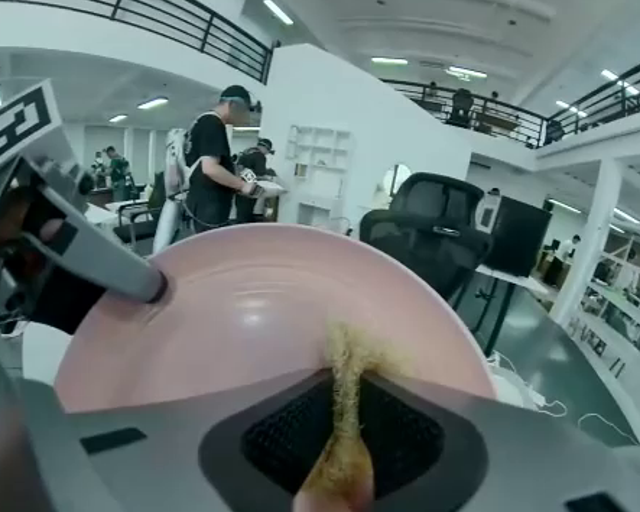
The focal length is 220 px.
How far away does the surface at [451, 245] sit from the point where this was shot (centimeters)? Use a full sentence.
The surface at [451, 245] appears at a camera distance of 64.9 cm.
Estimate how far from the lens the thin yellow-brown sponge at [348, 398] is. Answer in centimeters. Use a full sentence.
In camera coordinates, the thin yellow-brown sponge at [348, 398] has a depth of 9.8 cm.
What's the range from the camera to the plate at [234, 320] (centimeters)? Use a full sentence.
The camera sees the plate at [234, 320] at a depth of 13.2 cm.
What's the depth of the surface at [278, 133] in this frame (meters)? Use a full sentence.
The distance between the lens and the surface at [278, 133] is 3.648 m.
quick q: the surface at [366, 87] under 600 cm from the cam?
Yes.
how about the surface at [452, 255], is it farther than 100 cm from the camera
No.
